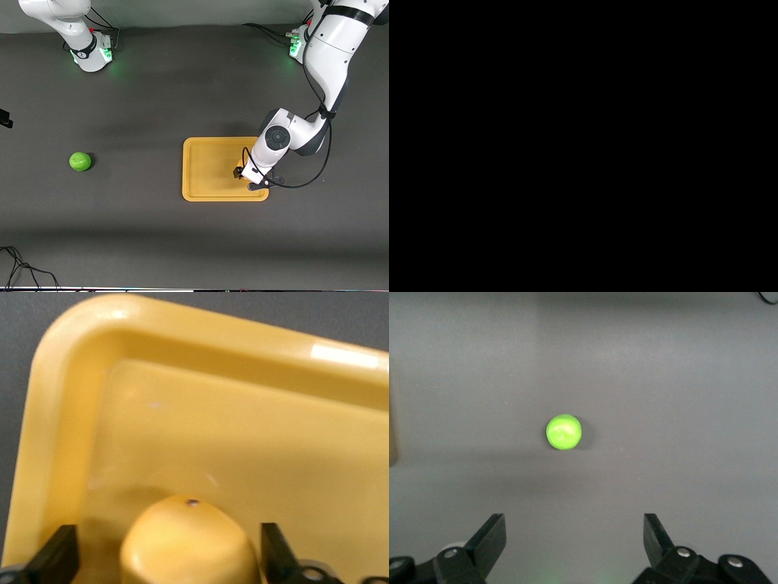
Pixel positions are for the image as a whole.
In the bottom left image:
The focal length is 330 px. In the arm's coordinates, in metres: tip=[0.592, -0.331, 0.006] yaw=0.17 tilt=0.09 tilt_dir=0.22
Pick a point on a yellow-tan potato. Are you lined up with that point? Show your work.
Yellow-tan potato: pixel (188, 556)
Spot straight below the gripper: (170, 547)
Gap right in the image ≈ 0.007 m
Gap up in the image ≈ 0.011 m (as if seen from straight overhead; perspective puts the point's pixel below the landing spot)
Image right, in the arm's axes = (cos(yaw), sin(yaw)) = (cos(0.17), sin(0.17)) = (0.986, 0.169)
Image up, in the arm's axes = (-sin(yaw), cos(yaw)) = (-0.169, 0.986)
Move = gap right × image right + gap up × image up = 0.007 × (0.986, 0.169) + 0.011 × (-0.169, 0.986) = (0.005, 0.012) m
New position = tip + move = (0.592, -0.331) + (0.005, 0.012) = (0.597, -0.319) m
Distance to move = √(0.005² + 0.012²) = 0.013 m
Lined up (within 0.02 m)? 0.013 < 0.02, so yes
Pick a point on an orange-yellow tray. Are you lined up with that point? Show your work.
Orange-yellow tray: pixel (70, 428)
Spot straight below the gripper: (170, 547)
Gap right in the image ≈ -0.044 m
Gap up in the image ≈ 0.061 m
Image right, in the arm's axes = (cos(yaw), sin(yaw)) = (cos(0.17), sin(0.17)) = (0.986, 0.169)
Image up, in the arm's axes = (-sin(yaw), cos(yaw)) = (-0.169, 0.986)
Move = gap right × image right + gap up × image up = -0.044 × (0.986, 0.169) + 0.061 × (-0.169, 0.986) = (-0.054, 0.053) m
New position = tip + move = (0.592, -0.331) + (-0.054, 0.053) = (0.538, -0.278) m
Distance to move = √((-0.054)² + 0.053²) = 0.076 m
Lined up (within 0.02 m)? 0.076 ≥ 0.02, so no
